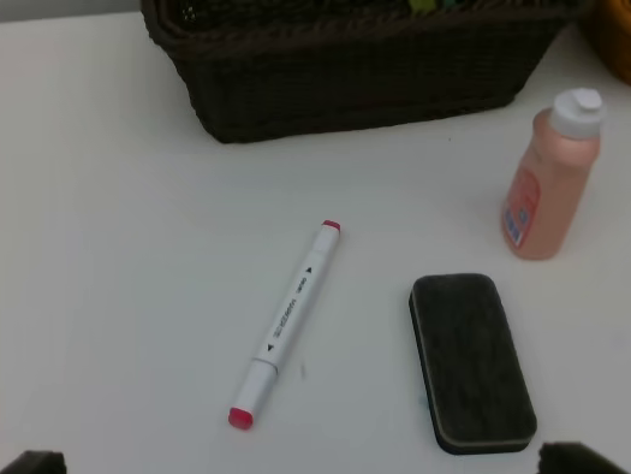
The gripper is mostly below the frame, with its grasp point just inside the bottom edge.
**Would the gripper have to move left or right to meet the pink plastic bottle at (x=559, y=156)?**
right

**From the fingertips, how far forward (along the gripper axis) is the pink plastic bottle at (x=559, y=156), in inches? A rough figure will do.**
11

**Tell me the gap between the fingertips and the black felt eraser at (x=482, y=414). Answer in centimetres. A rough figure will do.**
28

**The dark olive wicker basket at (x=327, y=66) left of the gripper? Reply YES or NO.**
NO.

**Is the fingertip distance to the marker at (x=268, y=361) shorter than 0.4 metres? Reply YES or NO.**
YES.

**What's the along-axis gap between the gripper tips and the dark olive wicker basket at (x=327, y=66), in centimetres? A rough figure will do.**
39

